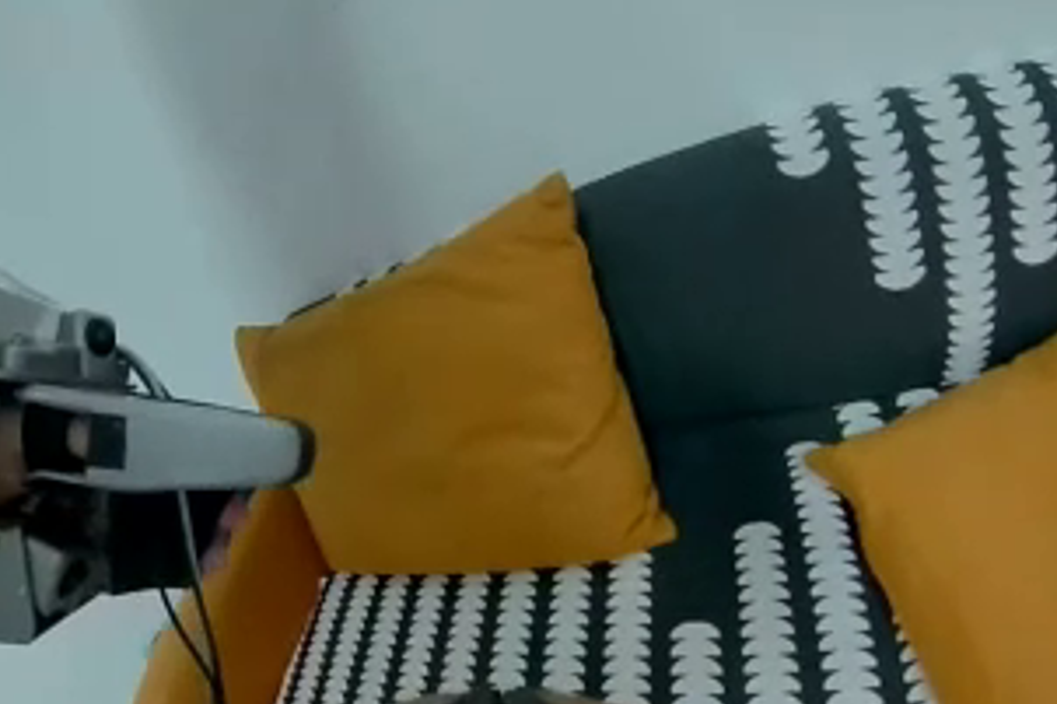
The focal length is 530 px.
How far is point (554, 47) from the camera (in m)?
0.446
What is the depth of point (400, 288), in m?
0.515
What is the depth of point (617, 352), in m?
0.585
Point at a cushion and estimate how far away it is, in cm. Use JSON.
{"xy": [460, 390], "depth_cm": 51.5}
